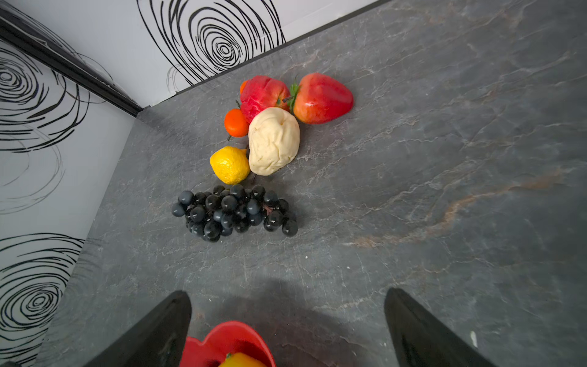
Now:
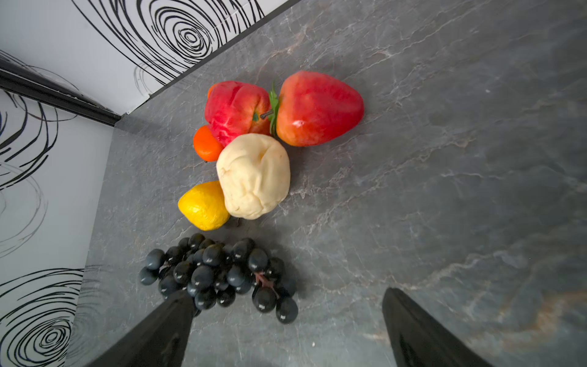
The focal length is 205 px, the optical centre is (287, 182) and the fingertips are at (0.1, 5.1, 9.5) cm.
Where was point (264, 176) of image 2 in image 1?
[284, 133]
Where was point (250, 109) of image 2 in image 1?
[276, 94]
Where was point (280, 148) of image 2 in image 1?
[295, 121]
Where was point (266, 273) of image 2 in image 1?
[275, 208]
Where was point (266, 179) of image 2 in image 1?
[285, 136]
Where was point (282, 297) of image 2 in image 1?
[287, 218]
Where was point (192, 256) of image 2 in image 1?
[217, 196]
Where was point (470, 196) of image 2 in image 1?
[414, 152]
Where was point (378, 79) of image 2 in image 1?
[364, 85]
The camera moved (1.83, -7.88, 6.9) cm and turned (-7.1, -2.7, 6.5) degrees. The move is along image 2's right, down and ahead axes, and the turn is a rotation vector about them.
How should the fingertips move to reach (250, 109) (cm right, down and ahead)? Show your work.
Match in image 1: (276, 94)
Lens distortion: small, but non-square pixels can throw off triangulation
Estimated depth ≈ 19.5 cm
Right of the camera ≈ -3.5 cm
Down from the camera ≈ -6.5 cm
From the fingertips = (right, down, depth) - fingertips = (-3.5, -6.5, 19.5) - (0.1, 5.1, 9.5) = (-3.6, -11.6, 10.0) cm
Is that point where the fingertips would close? no
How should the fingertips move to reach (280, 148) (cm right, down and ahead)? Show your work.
Match in image 1: (295, 121)
Lens distortion: small
Corrected for the turn = (295, 121) rotated by (7.1, 2.7, -6.5) degrees = (296, 91)
Parallax in y = 91 - 148 = -57 px
Pixels from centre = 91 - 182 = -91 px
Depth = (focal length × move down - pixels from centre × move ahead) / parallax = (205 × (-7.88) - (-91) × 6.9) / (-57) = (-1615.4 - (-627.9)) / (-57) = -987.5 / (-57) = 17.3 cm
Right of the camera ≈ -0.6 cm
Down from the camera ≈ -2.7 cm
From the fingertips = (right, down, depth) - fingertips = (-0.6, -2.7, 17.3) - (0.1, 5.1, 9.5) = (-0.7, -7.8, 7.8) cm
Is that point where the fingertips would close? no
